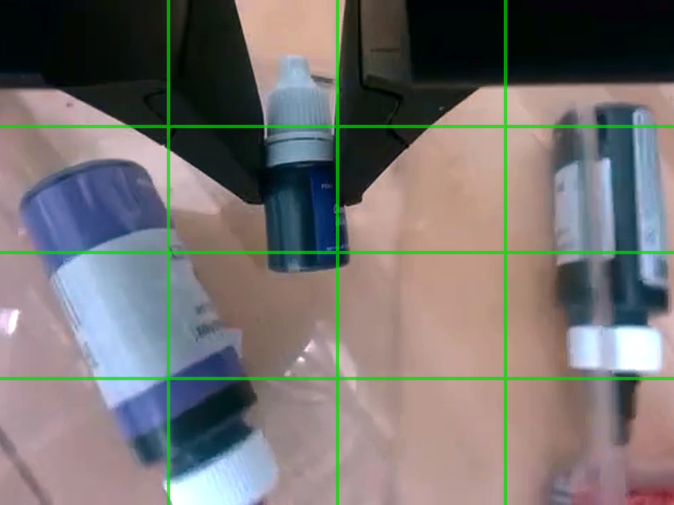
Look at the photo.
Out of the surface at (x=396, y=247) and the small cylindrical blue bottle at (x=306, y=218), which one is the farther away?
The surface at (x=396, y=247).
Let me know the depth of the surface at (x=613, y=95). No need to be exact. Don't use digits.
Twenty-one centimetres.
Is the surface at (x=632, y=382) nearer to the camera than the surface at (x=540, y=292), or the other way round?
The surface at (x=632, y=382).
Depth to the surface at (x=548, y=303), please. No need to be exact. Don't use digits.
Eighteen centimetres.
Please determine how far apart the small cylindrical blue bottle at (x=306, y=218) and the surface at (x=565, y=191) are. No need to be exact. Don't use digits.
Twelve centimetres.
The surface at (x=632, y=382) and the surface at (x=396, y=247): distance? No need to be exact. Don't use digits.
Nine centimetres.
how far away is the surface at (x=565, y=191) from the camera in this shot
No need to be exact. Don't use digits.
Seventeen centimetres.
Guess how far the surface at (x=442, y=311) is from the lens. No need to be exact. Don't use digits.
Seventeen centimetres.
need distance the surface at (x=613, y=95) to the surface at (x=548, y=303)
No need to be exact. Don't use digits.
Eleven centimetres.
